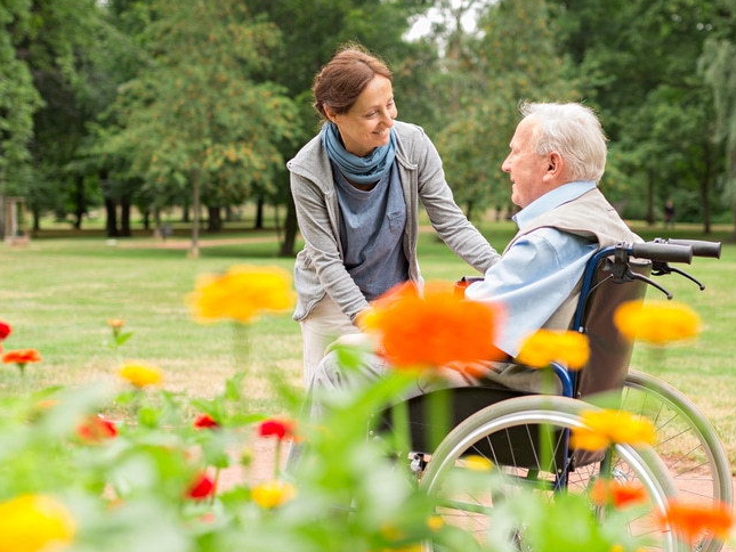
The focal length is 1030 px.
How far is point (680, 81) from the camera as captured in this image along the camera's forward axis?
3592cm

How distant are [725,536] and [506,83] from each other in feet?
81.8

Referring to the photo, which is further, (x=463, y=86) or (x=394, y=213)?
(x=463, y=86)

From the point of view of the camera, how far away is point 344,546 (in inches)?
42.6

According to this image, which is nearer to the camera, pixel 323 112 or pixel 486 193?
pixel 323 112

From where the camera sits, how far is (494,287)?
273 centimetres

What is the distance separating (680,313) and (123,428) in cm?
99

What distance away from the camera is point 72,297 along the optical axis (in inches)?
564

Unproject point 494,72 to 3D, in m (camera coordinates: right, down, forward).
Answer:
(3.24, -5.21, 26.09)

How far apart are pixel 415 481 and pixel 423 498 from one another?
5.44 feet

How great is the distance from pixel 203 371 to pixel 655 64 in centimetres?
3227

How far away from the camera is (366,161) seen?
344 cm

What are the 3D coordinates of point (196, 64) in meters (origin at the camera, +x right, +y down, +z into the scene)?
(-3.93, -4.91, 24.31)

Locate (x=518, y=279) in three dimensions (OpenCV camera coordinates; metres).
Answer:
(0.40, 0.01, 2.73)

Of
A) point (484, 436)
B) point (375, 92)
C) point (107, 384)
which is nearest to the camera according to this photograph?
point (107, 384)

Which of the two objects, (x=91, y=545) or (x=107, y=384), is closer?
(x=91, y=545)

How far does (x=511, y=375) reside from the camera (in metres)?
2.69

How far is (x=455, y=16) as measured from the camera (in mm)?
30793

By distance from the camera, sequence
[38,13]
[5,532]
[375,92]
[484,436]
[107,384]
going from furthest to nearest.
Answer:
[38,13]
[375,92]
[484,436]
[107,384]
[5,532]

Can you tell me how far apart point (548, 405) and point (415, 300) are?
3.84 feet

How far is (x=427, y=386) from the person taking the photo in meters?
2.70

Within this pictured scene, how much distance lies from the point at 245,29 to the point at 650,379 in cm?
2274

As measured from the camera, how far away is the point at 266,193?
29.6m
